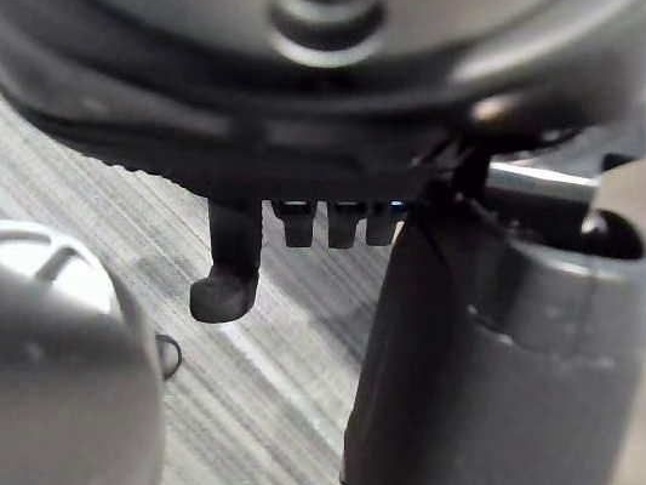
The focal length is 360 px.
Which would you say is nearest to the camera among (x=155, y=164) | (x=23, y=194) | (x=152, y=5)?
(x=152, y=5)

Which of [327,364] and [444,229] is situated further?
[327,364]

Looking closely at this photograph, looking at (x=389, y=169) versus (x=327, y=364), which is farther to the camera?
(x=327, y=364)

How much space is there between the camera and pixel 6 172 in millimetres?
585

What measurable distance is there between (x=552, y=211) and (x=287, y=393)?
0.64m

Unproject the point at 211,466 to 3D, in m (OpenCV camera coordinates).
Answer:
(-0.181, 0.364, 0.577)

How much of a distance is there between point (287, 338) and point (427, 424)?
605 mm

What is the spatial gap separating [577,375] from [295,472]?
2.237 feet

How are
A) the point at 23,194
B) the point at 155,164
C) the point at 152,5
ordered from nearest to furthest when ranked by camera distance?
the point at 152,5 → the point at 155,164 → the point at 23,194

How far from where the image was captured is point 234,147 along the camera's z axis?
5.6 centimetres

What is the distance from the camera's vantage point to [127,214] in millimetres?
606

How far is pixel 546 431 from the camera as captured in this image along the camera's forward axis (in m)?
0.04

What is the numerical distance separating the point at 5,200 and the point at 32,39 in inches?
27.90

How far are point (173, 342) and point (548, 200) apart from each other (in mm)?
631

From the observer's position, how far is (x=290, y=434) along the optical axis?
610mm

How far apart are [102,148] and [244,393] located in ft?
2.01

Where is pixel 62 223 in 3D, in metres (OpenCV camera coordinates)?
(-0.419, -0.030, 0.587)

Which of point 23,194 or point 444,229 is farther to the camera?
point 23,194

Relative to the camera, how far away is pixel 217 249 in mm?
120

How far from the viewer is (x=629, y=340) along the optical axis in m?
0.04

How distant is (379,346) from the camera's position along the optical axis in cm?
6.2

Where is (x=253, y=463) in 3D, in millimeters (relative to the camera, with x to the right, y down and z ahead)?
(-115, 369, 591)

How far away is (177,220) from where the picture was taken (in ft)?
2.03
